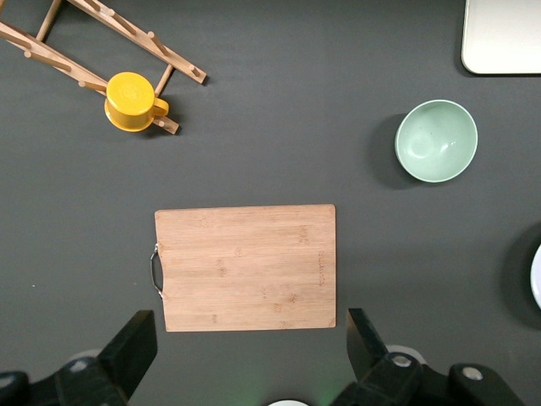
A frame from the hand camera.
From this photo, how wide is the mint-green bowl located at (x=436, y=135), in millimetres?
131 mm
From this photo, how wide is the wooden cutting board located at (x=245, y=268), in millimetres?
326 mm
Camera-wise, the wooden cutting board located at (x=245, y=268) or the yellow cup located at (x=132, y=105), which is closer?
The yellow cup
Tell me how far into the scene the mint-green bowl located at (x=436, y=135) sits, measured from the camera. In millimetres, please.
579 mm
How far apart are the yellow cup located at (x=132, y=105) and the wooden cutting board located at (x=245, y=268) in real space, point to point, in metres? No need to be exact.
0.34 m
